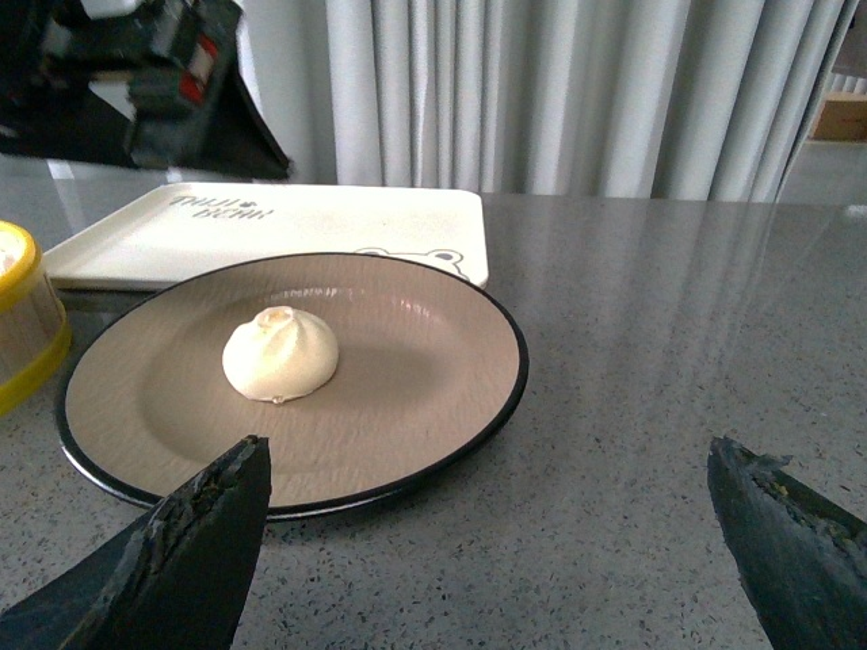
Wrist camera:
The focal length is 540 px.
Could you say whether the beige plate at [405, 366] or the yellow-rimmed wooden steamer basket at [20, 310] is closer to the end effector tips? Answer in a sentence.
Closest is the beige plate.
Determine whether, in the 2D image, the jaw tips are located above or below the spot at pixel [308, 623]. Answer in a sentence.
The jaw tips appear above the spot at pixel [308, 623] in the 2D image.
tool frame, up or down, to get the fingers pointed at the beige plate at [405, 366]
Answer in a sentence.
In the gripper's frame, pointing straight at the beige plate at [405, 366] requires the gripper to move down.
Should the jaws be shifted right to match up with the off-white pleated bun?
No.
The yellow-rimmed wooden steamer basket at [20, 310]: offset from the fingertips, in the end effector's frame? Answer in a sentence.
Move the gripper 24.8 cm left, 7.5 cm down and 19.7 cm forward.
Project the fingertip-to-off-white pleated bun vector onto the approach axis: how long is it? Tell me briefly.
14.6 cm in the pointing direction.
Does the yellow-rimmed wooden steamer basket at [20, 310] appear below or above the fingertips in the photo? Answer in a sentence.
The yellow-rimmed wooden steamer basket at [20, 310] appears above the fingertips in the photo.
